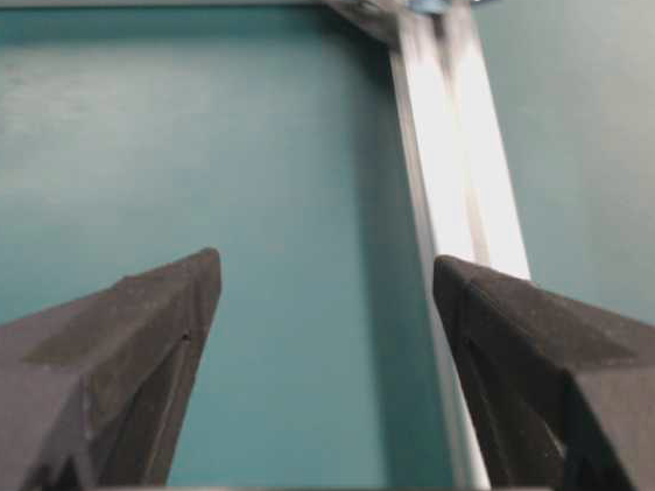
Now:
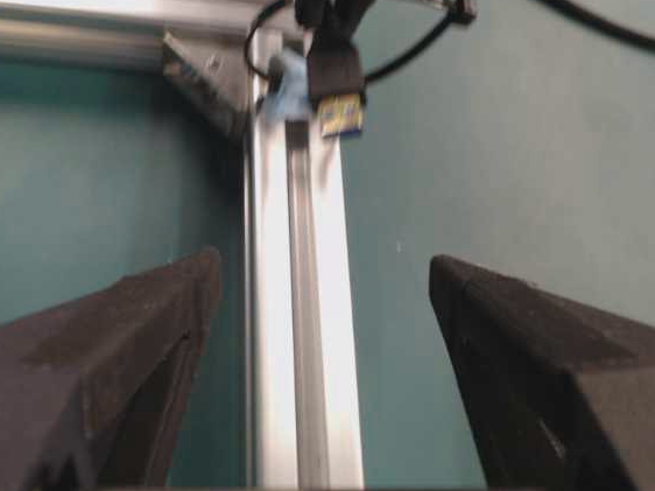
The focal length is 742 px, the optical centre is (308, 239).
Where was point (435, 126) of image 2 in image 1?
[550, 21]
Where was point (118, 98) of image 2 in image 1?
[290, 26]
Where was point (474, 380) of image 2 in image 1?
on the gripper
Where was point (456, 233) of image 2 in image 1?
[579, 101]
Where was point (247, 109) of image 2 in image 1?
[396, 12]
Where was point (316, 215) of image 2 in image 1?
[463, 79]
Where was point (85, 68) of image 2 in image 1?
[261, 7]
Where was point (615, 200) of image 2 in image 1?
out of view
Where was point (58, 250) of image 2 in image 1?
[263, 135]
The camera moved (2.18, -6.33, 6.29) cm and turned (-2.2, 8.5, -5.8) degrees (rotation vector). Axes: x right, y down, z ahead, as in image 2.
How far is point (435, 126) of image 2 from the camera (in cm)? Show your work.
Same point in image 1: (550, 21)
Lens distortion: small
Without the rotation = (550, 21) rotated by (2.2, -8.5, 5.8) degrees = (456, 18)
Parallax in y = 18 - 126 = -108 px
Pixels from centre = 18 - 239 = -221 px
Depth = (focal length × move down - pixels from centre × move ahead) / parallax = (742 × (-6.33) - (-221) × 6.29) / (-108) = (-4696.86 - (-1390.09)) / (-108) = -3306.77 / (-108) = 30.6 cm
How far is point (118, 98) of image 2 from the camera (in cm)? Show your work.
Same point in image 1: (290, 26)
Lens distortion: small
Without the rotation = (290, 26) rotated by (2.2, -8.5, 5.8) degrees = (202, -15)
Parallax in y = -15 - 98 = -113 px
Pixels from centre = -15 - 239 = -254 px
Depth = (focal length × move down - pixels from centre × move ahead) / parallax = (742 × (-6.33) - (-254) × 6.29) / (-113) = (-4696.86 - (-1597.66)) / (-113) = -3099.2 / (-113) = 27.4 cm
